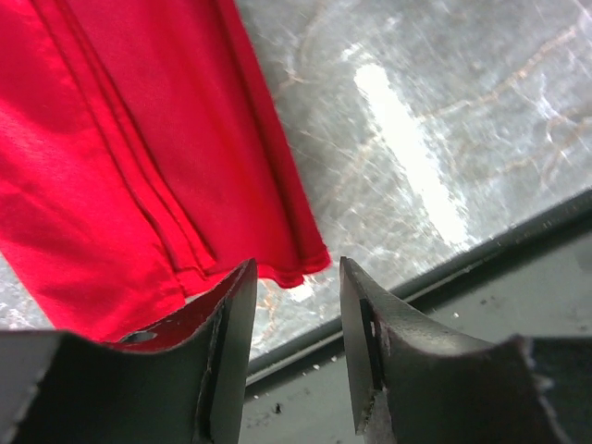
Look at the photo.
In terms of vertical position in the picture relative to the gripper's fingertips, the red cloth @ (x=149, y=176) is further up.
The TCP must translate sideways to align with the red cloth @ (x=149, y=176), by 6.9 centimetres to the left.
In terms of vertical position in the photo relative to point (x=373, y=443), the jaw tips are further up.
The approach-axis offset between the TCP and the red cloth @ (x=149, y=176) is 4.3 centimetres.
